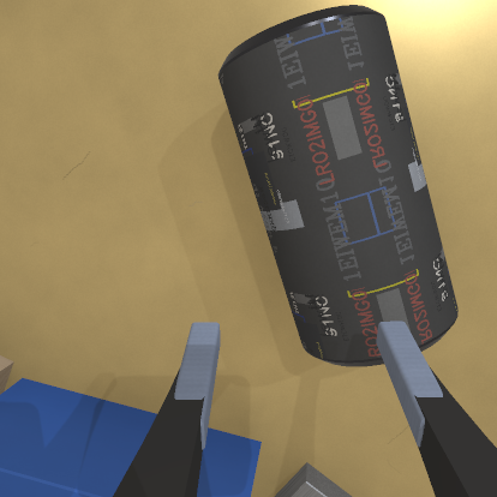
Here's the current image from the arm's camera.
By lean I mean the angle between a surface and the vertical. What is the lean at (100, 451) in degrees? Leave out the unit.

0

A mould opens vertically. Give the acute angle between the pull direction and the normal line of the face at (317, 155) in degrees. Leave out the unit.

8

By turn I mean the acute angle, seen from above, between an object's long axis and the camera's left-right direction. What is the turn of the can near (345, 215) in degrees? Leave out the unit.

72

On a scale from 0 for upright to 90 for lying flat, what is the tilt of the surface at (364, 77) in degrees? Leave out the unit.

59

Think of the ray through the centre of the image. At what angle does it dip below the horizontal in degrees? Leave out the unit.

74

